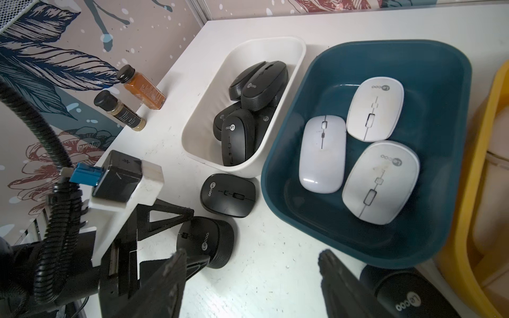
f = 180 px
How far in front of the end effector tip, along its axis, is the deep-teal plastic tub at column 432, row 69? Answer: 16.9cm ahead.
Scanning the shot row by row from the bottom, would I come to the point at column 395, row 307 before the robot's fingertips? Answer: Yes.
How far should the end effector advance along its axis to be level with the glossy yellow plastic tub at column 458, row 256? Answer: The glossy yellow plastic tub at column 458, row 256: 2.3cm.
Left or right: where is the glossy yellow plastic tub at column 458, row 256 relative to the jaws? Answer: Right, judging by the image.
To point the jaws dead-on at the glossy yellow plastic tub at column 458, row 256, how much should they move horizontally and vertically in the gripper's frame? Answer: It's 14.6cm right and 2.8cm down in the gripper's frame.
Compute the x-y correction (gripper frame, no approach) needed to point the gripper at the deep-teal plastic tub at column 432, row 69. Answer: To center the deep-teal plastic tub at column 432, row 69 on the tool axis, the gripper moves 20.8cm right and 8.1cm up.
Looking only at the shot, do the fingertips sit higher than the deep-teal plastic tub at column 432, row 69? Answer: No.
